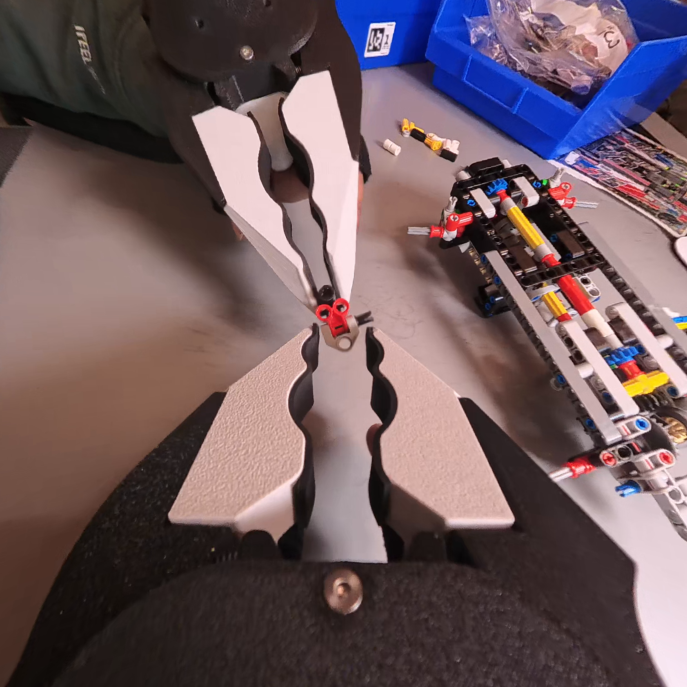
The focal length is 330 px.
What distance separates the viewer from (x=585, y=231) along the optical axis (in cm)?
20.3

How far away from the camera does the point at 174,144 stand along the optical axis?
0.151 meters

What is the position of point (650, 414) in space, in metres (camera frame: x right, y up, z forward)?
(0.156, -0.036, 0.163)

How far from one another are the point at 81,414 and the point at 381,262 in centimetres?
20.1

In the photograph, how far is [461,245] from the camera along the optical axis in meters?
0.235

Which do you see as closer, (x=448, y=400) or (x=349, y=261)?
(x=448, y=400)

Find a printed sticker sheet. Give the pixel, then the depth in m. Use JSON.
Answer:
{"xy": [641, 181], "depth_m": 0.381}

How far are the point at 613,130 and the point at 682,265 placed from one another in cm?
23.4

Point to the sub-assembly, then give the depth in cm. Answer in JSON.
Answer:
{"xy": [337, 322], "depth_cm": 14.8}

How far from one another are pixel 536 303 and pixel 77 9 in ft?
1.119

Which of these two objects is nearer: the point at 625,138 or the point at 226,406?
the point at 226,406

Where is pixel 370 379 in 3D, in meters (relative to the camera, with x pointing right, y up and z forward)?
(0.016, -0.022, 0.191)

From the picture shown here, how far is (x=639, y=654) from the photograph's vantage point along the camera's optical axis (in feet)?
0.144

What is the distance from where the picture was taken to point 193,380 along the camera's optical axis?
17.5 cm

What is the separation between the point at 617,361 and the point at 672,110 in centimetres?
334.9

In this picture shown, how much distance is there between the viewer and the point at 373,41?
409 mm

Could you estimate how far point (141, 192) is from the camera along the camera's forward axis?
25.1cm

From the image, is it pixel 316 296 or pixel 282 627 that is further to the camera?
pixel 316 296

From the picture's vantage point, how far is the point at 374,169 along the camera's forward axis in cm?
31.3
